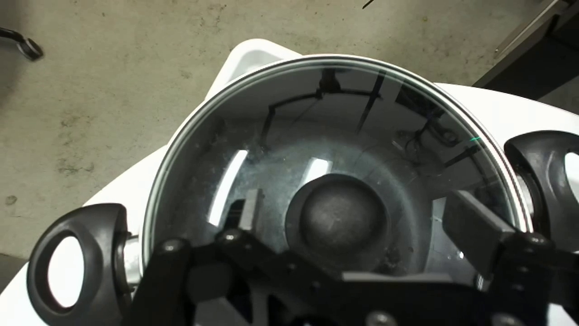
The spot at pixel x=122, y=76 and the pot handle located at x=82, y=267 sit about 1123 mm from each other.
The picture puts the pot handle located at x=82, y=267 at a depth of 222 mm.
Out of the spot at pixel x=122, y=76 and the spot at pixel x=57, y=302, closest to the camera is the spot at pixel x=57, y=302.
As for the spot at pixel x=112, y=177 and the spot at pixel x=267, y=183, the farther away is the spot at pixel x=112, y=177.
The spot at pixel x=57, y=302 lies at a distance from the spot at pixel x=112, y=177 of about 985 mm.
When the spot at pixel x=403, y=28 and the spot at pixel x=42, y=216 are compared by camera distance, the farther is the spot at pixel x=403, y=28.
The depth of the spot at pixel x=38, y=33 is 1209 mm.
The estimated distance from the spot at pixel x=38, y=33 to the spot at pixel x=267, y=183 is 1398 mm.
